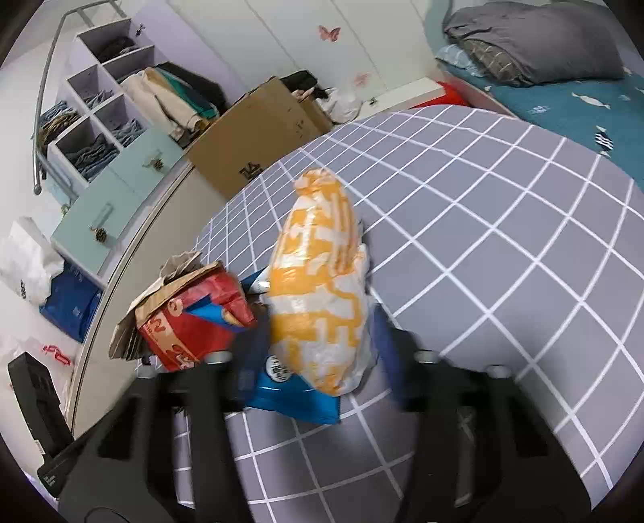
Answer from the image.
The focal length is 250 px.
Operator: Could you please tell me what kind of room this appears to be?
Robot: A bedroom.
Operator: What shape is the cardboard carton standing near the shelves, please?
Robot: The cardboard carton is boxy, with flat sides and straight edges.
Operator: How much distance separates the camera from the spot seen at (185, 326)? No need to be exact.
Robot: 6 inches
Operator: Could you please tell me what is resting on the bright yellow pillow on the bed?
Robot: The pillow on the bed is actually grey, not bright yellow, and nothing appears to be resting on it.
